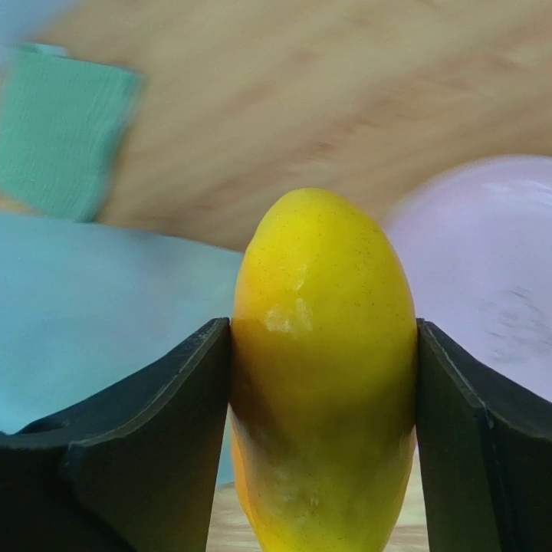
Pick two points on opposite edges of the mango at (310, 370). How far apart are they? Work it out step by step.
Actual size ≈ 4.6 cm
Endpoints: (232, 370), (415, 370)
Size in pixels = 415 - 232 = 183 px
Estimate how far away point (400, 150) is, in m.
0.38
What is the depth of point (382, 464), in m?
0.12
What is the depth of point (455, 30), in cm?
37.2
